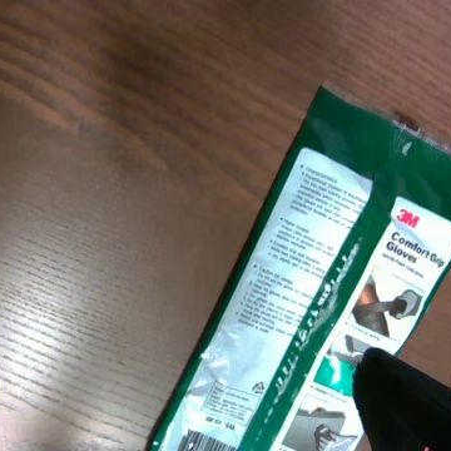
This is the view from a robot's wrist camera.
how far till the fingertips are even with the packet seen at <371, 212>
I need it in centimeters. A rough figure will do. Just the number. 16
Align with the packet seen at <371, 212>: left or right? right
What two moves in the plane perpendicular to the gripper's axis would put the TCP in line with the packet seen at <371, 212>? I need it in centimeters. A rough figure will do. right by 13, then down by 3
